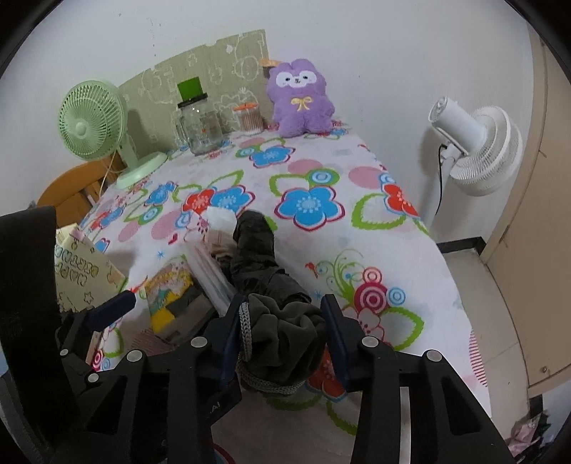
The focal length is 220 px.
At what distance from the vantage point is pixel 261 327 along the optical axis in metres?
0.091

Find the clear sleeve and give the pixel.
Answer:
(210, 274)

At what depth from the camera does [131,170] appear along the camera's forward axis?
481 mm

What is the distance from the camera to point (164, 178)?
0.415 metres

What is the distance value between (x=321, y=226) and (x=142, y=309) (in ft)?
0.694

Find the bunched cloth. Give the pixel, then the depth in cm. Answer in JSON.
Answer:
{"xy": [282, 332], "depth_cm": 9.2}

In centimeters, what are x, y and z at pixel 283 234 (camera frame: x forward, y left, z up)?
(23.0, 0.1, 1.0)

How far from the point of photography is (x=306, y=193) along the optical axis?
0.899 ft

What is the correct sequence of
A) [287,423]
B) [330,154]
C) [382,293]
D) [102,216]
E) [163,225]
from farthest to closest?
[102,216] → [330,154] → [163,225] → [382,293] → [287,423]

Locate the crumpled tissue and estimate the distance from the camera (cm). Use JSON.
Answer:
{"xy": [221, 215], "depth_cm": 24.3}

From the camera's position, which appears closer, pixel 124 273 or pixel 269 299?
pixel 269 299

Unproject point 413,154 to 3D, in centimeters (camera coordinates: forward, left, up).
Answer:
(59.6, -42.9, 29.8)

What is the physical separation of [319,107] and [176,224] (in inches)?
14.41

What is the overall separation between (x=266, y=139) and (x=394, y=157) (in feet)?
1.426

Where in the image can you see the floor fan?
[478,149]

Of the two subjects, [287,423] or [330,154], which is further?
[330,154]

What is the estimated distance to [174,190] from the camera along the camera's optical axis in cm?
35.9

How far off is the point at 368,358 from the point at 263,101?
61.3cm

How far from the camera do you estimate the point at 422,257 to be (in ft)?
0.589

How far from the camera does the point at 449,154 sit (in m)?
0.425

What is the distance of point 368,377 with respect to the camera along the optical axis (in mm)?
62
